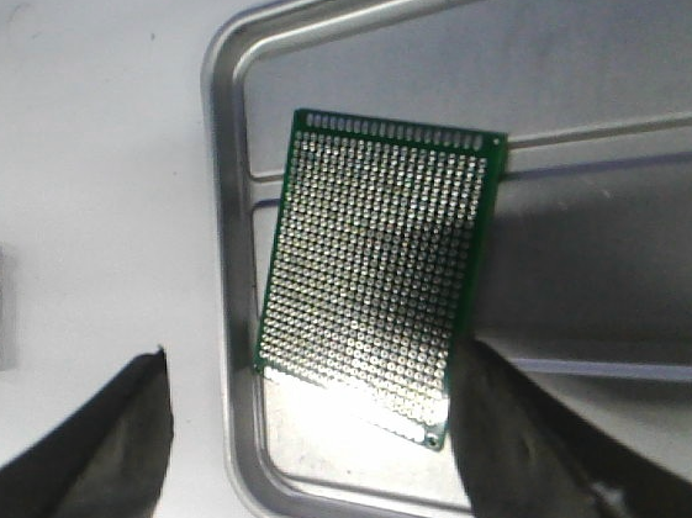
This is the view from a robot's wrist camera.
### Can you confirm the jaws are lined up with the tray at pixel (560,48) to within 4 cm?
no

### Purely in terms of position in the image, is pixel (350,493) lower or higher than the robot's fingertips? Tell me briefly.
Pixel (350,493) is lower in the image.

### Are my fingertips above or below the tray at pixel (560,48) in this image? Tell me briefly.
In the image, the fingertips are below the tray at pixel (560,48).

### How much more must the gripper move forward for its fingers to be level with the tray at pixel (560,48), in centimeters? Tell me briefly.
About 4.7 cm along the axis.

